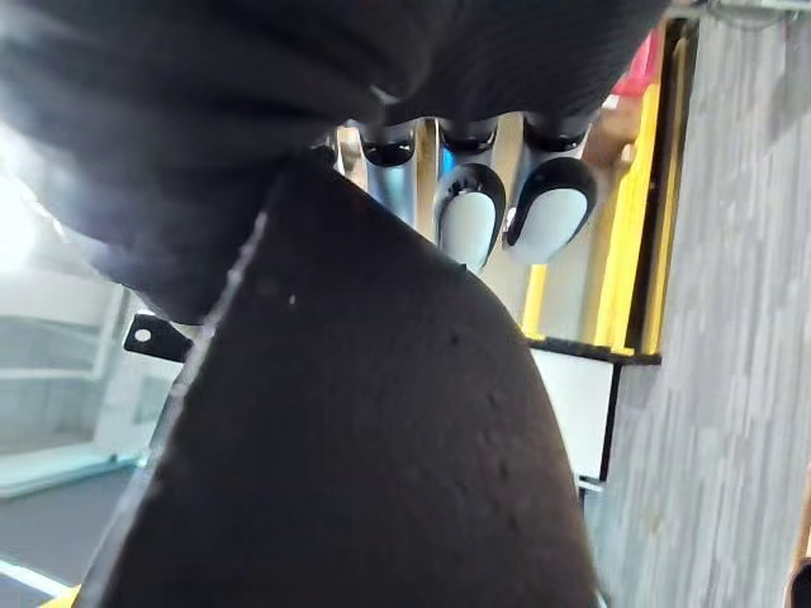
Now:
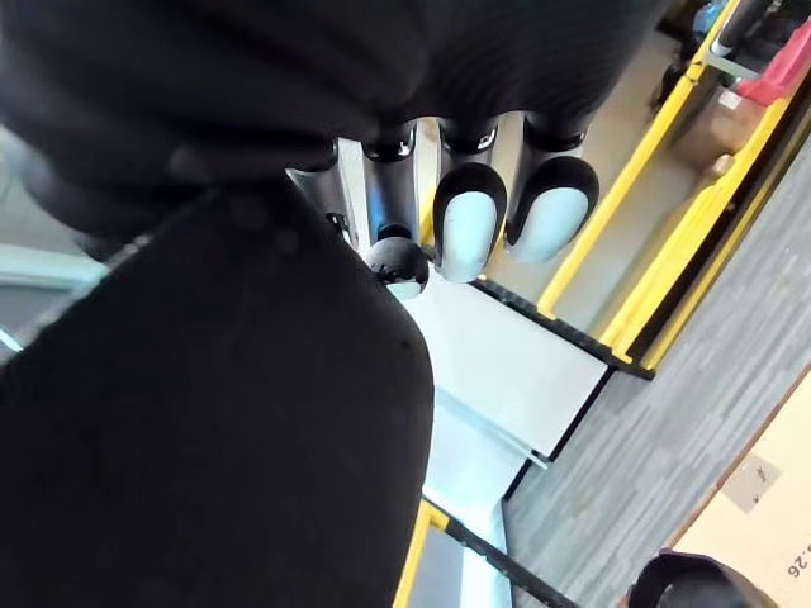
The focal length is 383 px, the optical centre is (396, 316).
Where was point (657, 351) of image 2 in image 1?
[651, 333]
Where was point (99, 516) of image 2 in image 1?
on the gripper
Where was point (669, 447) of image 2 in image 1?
[712, 423]
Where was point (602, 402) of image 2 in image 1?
[624, 402]
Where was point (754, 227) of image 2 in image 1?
[682, 193]
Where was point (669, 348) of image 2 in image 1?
[662, 326]
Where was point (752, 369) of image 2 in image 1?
[749, 318]
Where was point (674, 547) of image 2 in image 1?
[806, 551]
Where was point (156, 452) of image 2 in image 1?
on the gripper
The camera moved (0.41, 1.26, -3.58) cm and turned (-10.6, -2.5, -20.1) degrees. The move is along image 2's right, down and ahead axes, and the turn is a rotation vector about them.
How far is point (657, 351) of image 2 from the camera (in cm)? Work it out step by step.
In image 1: (651, 333)
Lens distortion: small
Corrected for the turn = (651, 333) rotated by (10.6, 2.5, 20.1) degrees = (662, 354)
Parallax in x = 662 - 657 = 5 px, too small to triangulate
Depth by eye ≈ 175.4 cm
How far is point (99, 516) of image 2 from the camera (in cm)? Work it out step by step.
In image 1: it moves with the camera, so can't triangulate
Depth by eye ≈ 3.6 cm
